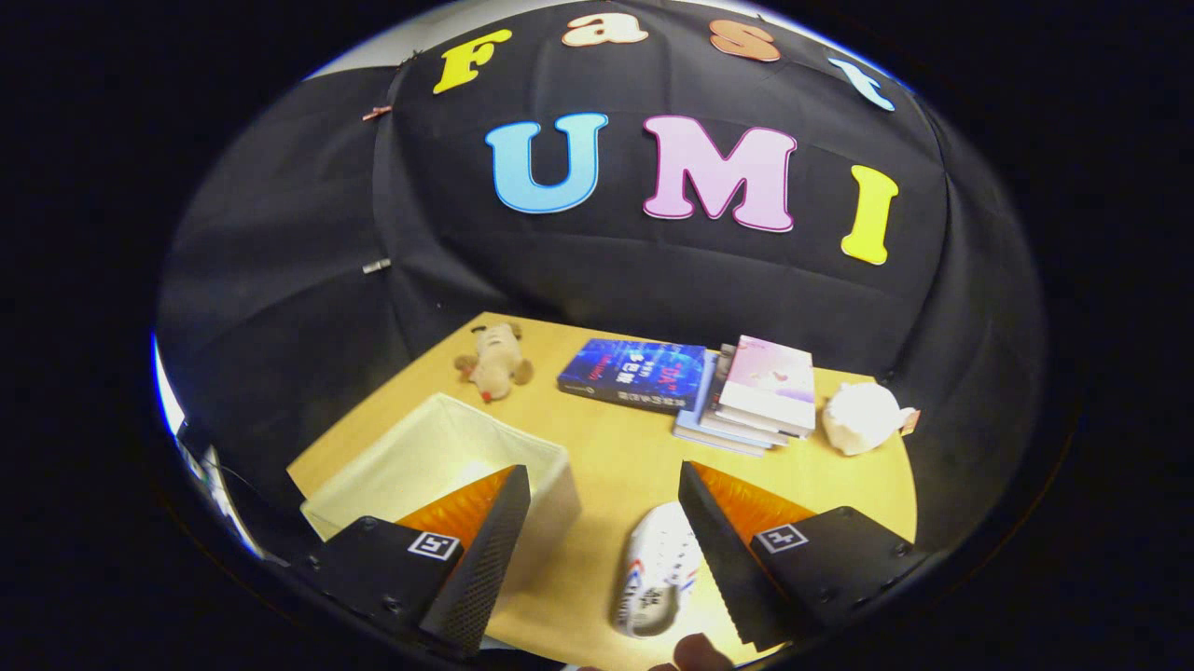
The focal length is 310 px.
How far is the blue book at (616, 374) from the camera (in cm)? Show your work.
Physical size: about 25.6 cm
Edges: (563, 370), (703, 382)
Size in the image = sqrt((703 - 563)^2 + (382 - 370)^2) = 141 px
Depth = focal length * physical size / size in the image = 310 * 25.6 / 141 = 56.3 cm
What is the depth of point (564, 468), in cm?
25.0
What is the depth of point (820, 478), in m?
0.349
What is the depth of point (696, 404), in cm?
47.0
